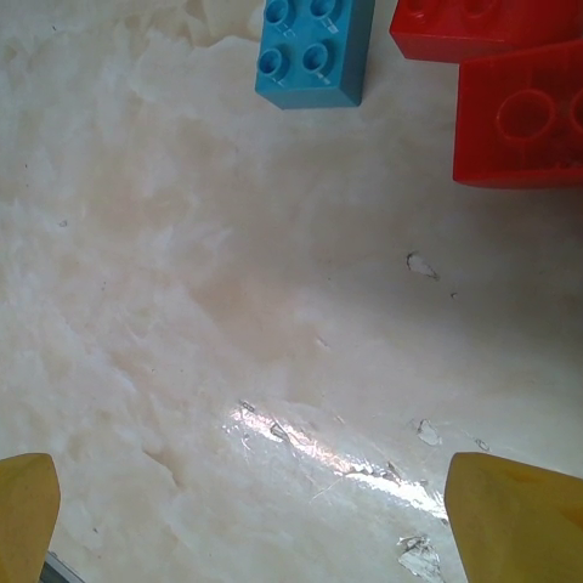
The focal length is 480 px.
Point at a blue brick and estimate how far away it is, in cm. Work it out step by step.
Position in the image: (315, 41)
Edge pixels: (260, 54), (366, 54)
Span in the image = 366 - 260 = 106 px
Real span ≈ 3.5 cm
Distance from the camera = focal length · real span / span in the image = 480 · 3.5 / 106 = 15.8 cm
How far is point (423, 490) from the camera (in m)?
0.15
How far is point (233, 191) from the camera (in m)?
0.19
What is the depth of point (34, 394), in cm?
26.3
